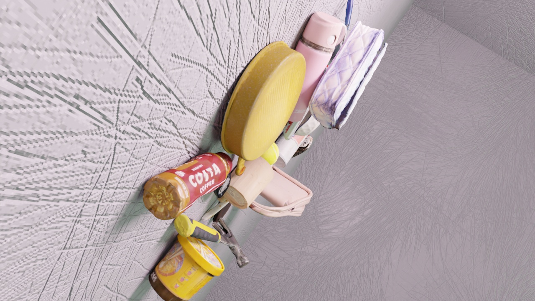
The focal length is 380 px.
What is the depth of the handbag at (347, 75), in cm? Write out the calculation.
Opposite edges: (376, 28), (321, 125)
True span across the line of sight ≈ 21.6 cm
Span in pixels = sqrt((376 - 321)^2 + (125 - 28)^2) = 112 px
Depth = focal length * true span / span in pixels = 380 * 21.6 / 112 = 73.3 cm
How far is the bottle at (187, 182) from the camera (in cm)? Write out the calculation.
Opposite edges: (147, 209), (226, 154)
True span across the line of sight ≈ 13.6 cm
Span in pixels = sqrt((226 - 147)^2 + (209 - 154)^2) = 96 px
Depth = focal length * true span / span in pixels = 380 * 13.6 / 96 = 53.8 cm
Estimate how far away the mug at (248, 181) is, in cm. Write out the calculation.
Opposite edges: (265, 160), (229, 202)
True span across the line of sight ≈ 13.0 cm
Span in pixels = sqrt((265 - 229)^2 + (202 - 160)^2) = 55 px
Depth = focal length * true span / span in pixels = 380 * 13.0 / 55 = 89.8 cm
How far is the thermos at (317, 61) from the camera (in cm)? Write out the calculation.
Opposite edges: (339, 19), (288, 121)
True span across the line of sight ≈ 21.3 cm
Span in pixels = sqrt((339 - 288)^2 + (121 - 19)^2) = 114 px
Depth = focal length * true span / span in pixels = 380 * 21.3 / 114 = 71.0 cm
